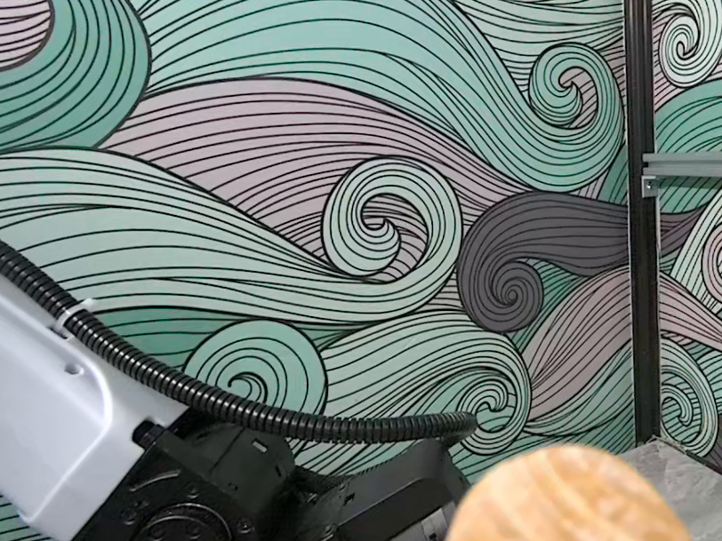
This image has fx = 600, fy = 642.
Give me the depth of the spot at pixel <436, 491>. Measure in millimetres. 295 millimetres
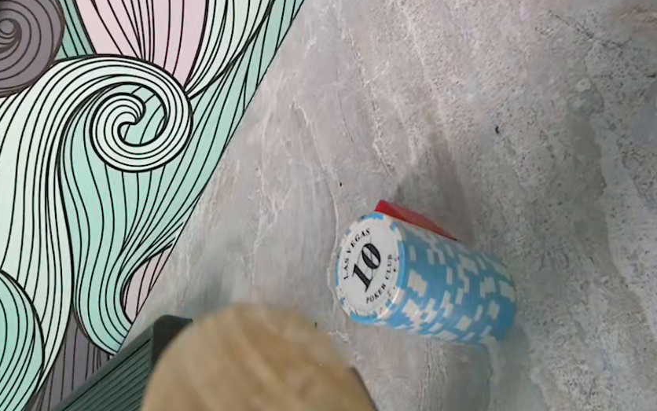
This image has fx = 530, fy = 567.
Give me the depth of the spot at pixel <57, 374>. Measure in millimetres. 685 millimetres
